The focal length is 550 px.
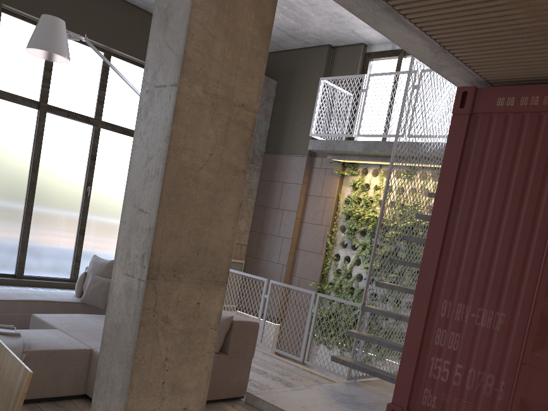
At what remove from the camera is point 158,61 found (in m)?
2.92

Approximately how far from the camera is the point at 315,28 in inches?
386

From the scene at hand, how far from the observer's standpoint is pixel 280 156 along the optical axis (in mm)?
10773

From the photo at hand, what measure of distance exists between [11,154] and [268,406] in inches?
260

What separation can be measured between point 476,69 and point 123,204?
126 inches

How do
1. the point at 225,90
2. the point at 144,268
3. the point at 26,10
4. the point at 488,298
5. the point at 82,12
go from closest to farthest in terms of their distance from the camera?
the point at 144,268
the point at 225,90
the point at 488,298
the point at 26,10
the point at 82,12

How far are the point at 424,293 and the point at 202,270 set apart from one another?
2.62 metres

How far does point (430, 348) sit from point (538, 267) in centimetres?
114

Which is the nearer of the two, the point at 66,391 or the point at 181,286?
the point at 181,286

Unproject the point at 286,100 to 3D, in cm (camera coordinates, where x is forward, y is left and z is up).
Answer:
(1093, -23, 197)

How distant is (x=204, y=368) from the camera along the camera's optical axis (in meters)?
3.02

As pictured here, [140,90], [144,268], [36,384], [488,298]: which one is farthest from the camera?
[140,90]

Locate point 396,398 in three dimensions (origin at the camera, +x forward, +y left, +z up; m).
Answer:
(4.87, -1.12, -1.75)

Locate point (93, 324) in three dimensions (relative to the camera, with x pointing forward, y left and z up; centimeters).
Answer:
(533, 177, -115)

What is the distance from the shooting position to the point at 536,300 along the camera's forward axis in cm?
419

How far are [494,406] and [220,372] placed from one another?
2380mm

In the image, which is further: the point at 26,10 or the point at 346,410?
the point at 26,10

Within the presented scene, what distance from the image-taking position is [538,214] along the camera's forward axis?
436 cm

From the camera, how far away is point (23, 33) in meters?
9.31

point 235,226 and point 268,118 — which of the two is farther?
point 268,118

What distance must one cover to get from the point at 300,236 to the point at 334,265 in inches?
35.6

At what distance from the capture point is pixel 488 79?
192 inches

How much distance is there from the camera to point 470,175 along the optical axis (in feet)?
15.8
